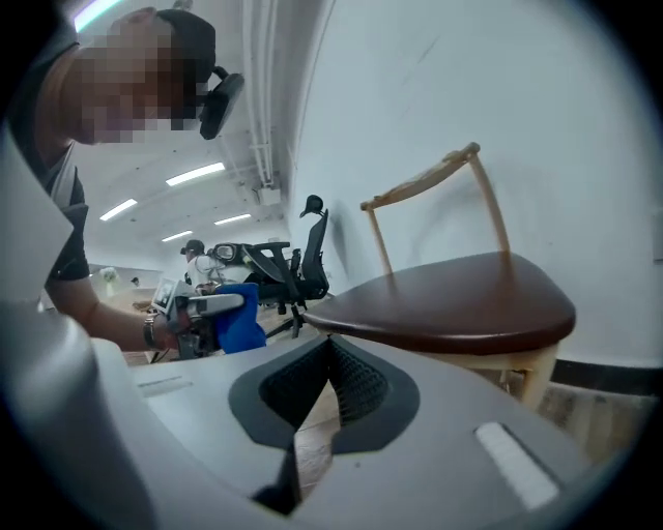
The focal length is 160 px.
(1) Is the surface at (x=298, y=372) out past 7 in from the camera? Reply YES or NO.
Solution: NO.
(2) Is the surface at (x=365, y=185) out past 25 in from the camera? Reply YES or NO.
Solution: YES.
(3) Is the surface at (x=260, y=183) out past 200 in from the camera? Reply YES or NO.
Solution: NO.
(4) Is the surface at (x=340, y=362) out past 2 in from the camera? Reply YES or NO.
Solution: YES.
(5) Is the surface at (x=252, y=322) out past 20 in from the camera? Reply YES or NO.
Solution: NO.
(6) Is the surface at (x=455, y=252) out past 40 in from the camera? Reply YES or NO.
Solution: NO.
